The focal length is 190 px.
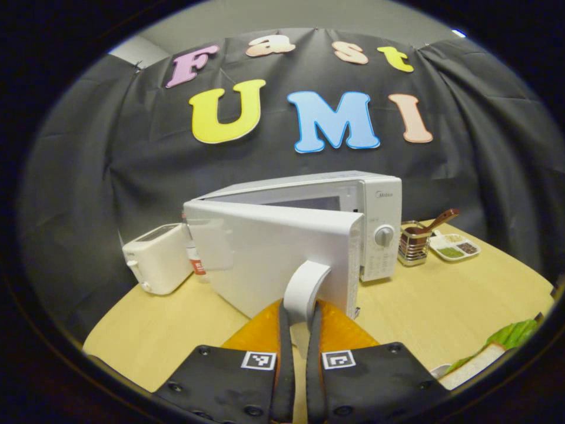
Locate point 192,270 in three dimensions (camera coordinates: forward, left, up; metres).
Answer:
(0.574, 0.316, -0.224)

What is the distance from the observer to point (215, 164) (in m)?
0.708

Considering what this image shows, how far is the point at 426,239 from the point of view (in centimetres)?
39.2

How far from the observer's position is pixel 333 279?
0.130 m

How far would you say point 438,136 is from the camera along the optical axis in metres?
0.635

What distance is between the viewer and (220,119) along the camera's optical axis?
680mm

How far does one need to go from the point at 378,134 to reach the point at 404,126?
6.45 inches

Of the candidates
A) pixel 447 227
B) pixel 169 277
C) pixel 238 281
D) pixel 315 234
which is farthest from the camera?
pixel 447 227

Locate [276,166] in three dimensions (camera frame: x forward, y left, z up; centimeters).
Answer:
(72.2, 2.6, 20.1)

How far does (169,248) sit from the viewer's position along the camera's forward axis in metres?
0.486

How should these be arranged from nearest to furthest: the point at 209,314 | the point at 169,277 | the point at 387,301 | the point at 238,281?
the point at 238,281
the point at 387,301
the point at 209,314
the point at 169,277

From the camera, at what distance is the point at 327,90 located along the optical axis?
2.145 feet

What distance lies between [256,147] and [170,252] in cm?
53.2

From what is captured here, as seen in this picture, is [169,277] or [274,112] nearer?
[169,277]

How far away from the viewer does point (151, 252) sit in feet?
1.339

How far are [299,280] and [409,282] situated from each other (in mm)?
399

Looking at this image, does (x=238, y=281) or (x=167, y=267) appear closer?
(x=238, y=281)

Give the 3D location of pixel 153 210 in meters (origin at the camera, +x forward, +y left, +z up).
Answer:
(0.734, 0.609, 0.011)

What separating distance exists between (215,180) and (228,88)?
0.493 meters

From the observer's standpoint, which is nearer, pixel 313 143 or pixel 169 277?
pixel 169 277

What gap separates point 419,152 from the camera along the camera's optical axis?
663 mm

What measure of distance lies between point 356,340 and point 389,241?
0.325 m

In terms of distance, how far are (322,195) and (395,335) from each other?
33.9cm
